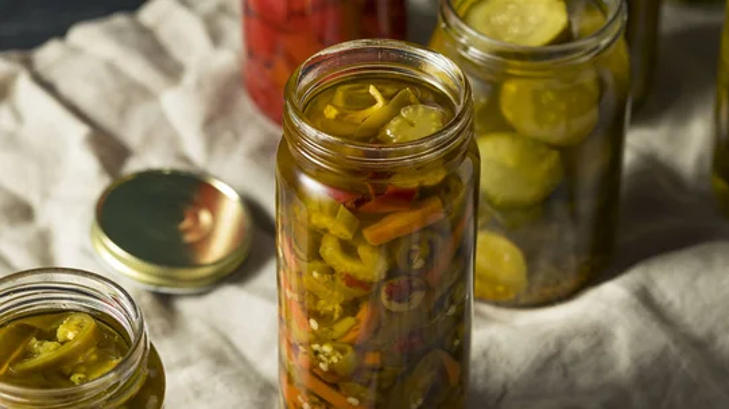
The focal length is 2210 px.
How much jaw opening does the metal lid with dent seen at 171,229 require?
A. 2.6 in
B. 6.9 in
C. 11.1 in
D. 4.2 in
A
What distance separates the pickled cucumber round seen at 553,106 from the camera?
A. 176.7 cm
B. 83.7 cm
B
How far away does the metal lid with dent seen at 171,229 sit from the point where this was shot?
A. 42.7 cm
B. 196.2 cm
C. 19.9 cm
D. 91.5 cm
D
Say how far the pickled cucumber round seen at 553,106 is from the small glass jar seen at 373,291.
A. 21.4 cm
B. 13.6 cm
B
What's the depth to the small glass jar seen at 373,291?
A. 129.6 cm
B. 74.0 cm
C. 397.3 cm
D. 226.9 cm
B
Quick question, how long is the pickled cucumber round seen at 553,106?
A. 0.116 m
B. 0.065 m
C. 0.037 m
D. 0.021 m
C
